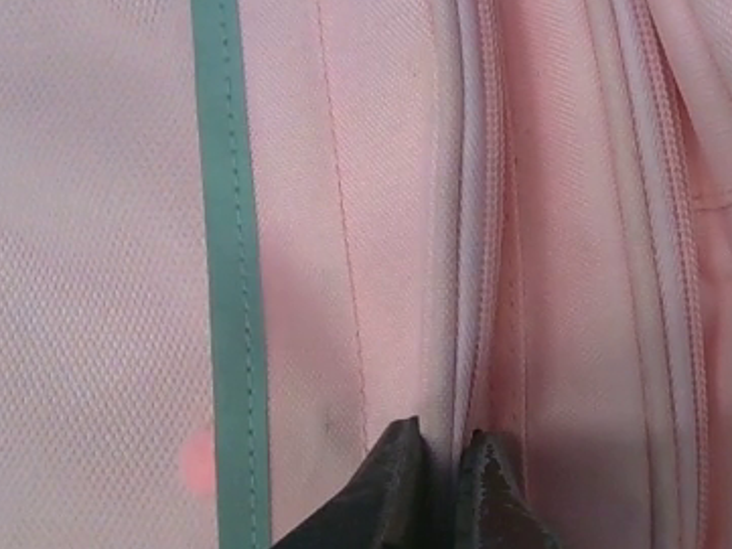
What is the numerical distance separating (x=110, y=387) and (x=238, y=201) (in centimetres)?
4.6

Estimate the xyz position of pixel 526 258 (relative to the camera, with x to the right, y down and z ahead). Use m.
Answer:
(0.028, -0.003, 0.138)

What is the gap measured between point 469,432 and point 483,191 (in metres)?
0.04

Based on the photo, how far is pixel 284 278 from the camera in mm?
159

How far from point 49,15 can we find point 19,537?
0.373ft

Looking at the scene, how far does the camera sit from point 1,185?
0.616 ft

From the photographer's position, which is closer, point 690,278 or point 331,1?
point 690,278

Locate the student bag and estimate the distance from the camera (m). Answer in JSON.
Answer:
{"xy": [339, 124], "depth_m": 0.155}

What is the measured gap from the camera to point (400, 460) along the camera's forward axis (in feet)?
0.38

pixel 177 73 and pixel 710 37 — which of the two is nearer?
pixel 710 37

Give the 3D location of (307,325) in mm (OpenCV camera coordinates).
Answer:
(-11, 10, 157)

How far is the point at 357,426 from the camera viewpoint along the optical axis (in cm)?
15.0

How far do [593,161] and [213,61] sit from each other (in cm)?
8.2

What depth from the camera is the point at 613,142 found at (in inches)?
5.18

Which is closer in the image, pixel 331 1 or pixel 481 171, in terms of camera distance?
pixel 481 171

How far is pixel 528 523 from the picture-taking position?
0.301 feet

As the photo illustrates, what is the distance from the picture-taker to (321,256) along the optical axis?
0.16m

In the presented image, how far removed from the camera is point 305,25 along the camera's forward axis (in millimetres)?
162
